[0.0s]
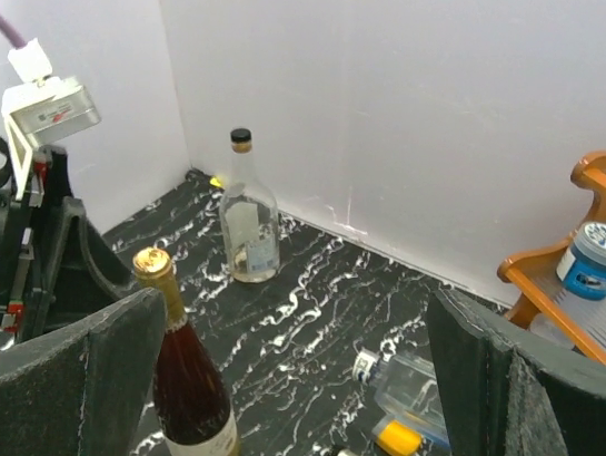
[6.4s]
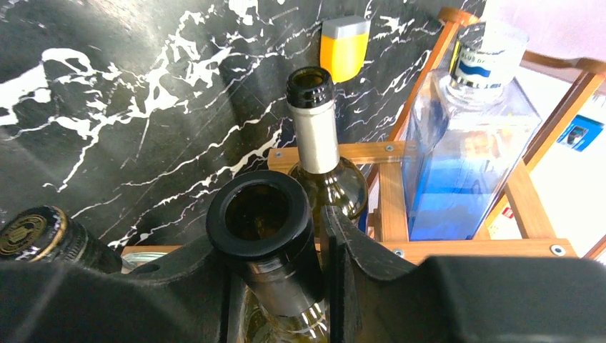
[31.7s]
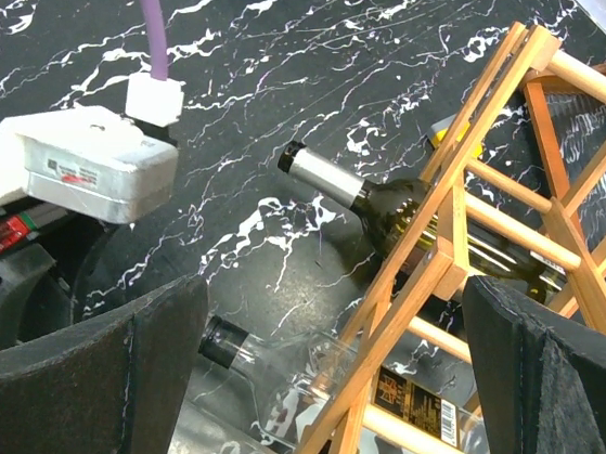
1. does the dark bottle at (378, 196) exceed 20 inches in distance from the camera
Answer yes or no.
No
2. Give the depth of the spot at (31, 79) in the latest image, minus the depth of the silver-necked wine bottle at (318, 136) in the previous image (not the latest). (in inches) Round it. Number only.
11
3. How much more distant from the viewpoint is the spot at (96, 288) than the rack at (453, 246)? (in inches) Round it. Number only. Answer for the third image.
8
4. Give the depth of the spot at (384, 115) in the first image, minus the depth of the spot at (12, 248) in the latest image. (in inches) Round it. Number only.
22
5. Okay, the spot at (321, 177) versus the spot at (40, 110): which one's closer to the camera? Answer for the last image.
spot at (321, 177)
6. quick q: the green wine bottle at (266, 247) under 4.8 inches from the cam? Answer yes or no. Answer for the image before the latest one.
Yes
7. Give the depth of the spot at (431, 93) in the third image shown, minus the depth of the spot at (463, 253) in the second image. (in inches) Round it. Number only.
12
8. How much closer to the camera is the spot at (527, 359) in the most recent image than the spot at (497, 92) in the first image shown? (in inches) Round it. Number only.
21
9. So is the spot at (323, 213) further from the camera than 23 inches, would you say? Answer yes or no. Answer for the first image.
Yes
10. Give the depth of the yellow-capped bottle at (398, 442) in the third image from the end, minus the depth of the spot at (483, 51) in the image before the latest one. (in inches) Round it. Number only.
16
